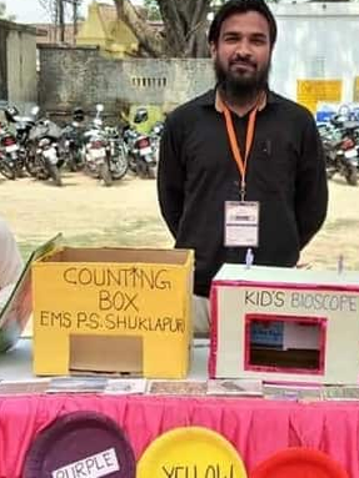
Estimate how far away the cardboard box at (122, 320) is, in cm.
170.0
